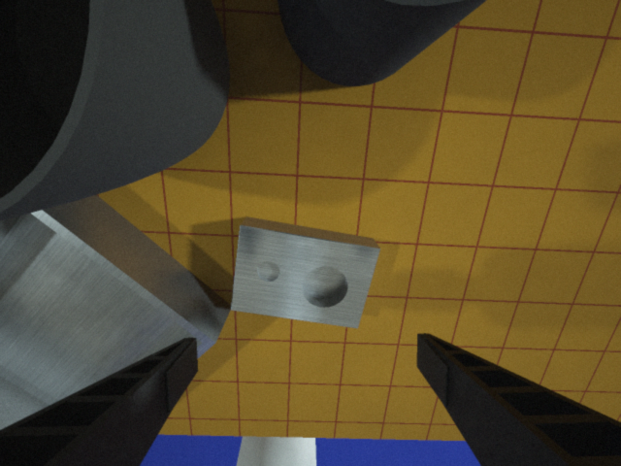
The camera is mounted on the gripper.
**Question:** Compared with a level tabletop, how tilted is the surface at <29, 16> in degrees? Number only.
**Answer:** 0

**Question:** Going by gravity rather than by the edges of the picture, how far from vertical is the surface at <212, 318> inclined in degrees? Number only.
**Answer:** 0

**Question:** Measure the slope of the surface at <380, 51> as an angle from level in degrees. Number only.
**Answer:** 90

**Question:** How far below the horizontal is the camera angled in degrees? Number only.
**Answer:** 72

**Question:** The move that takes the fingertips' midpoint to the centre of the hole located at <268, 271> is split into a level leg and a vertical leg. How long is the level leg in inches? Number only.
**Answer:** 1

